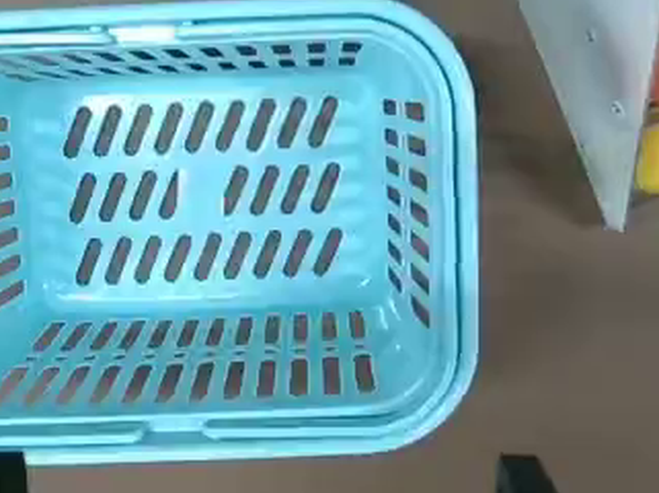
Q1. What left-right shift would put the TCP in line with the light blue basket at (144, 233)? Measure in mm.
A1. left 119

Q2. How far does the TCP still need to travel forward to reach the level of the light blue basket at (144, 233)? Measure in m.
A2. 0.424

